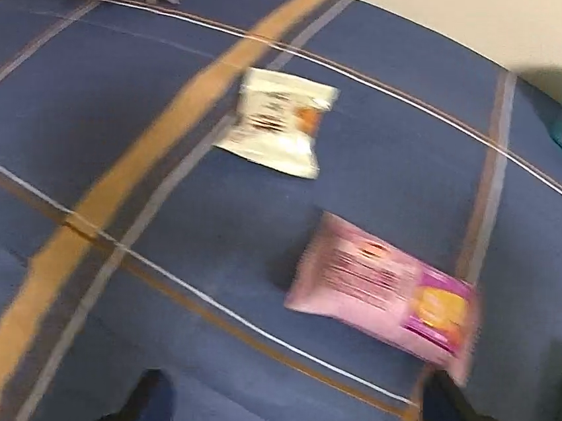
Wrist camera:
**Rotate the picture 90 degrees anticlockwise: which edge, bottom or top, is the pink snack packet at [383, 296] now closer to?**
top

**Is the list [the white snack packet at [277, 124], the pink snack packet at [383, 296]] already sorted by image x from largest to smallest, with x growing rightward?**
no

